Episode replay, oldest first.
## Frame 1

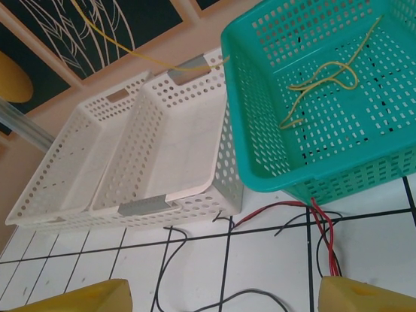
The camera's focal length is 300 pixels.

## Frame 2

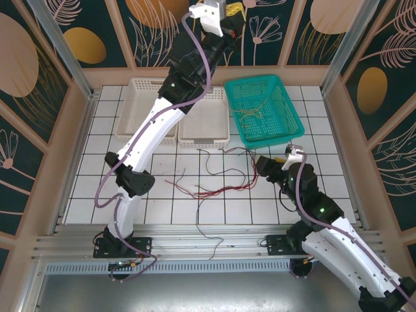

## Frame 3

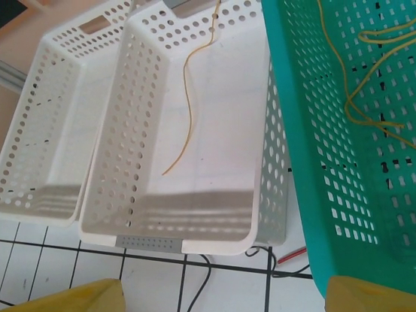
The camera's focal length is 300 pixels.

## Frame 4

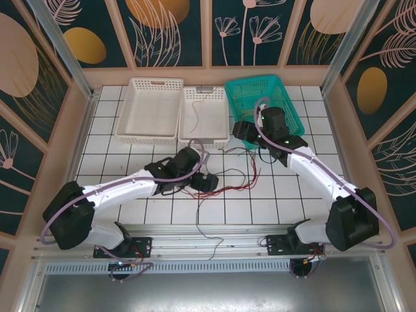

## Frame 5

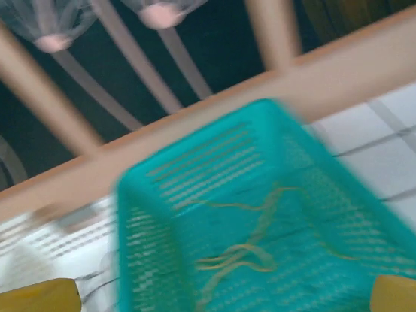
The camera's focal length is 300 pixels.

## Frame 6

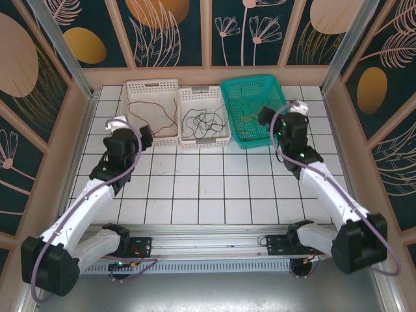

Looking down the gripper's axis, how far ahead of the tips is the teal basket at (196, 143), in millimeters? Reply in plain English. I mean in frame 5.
The fingertips would come level with the teal basket at (196, 143) after a forward move of 345 millimetres.
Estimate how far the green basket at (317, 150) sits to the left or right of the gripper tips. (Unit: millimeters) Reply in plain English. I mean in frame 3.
Lining my fingers up with the green basket at (317, 150) takes a sideways move of 61 millimetres to the right.
